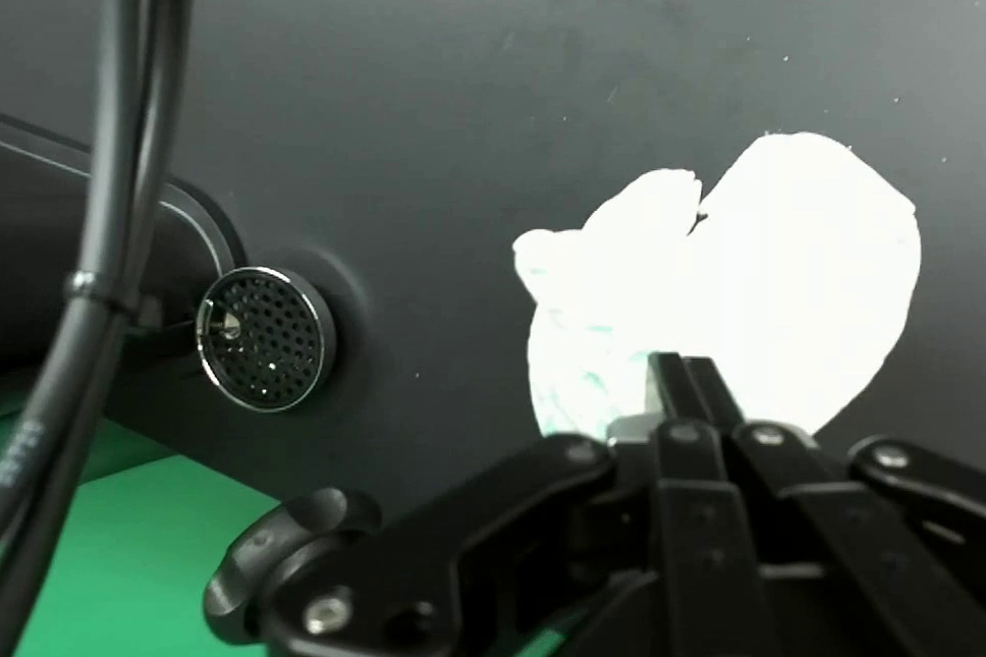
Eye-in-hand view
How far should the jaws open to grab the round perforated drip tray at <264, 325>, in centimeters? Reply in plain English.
The real-world width of the round perforated drip tray at <264, 325> is close to 9.1 centimeters.
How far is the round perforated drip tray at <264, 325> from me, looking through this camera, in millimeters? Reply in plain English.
Seen from the camera, the round perforated drip tray at <264, 325> lies at a depth of 460 millimeters.
